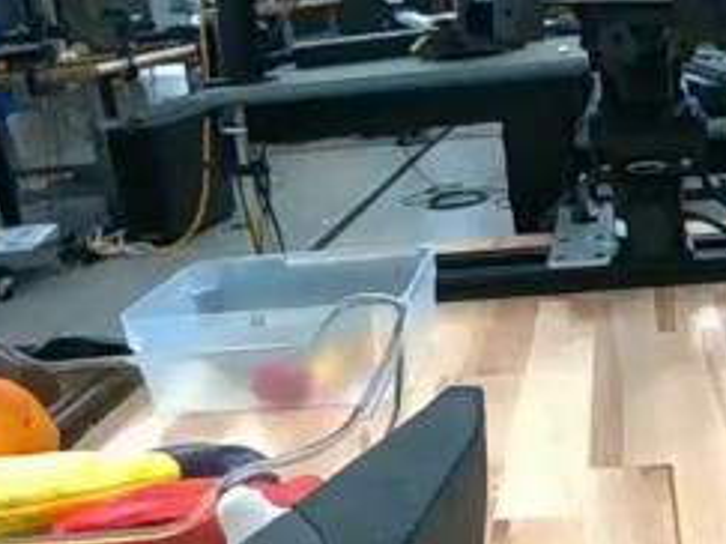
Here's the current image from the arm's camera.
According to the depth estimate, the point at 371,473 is 8.3 centimetres from the camera.
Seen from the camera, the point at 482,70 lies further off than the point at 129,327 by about 46.3 centimetres.
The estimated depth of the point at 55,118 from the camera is 507.9 centimetres.
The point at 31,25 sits 433.5 centimetres from the camera.
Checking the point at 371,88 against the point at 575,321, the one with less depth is the point at 575,321.
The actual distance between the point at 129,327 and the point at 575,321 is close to 30.2 centimetres.
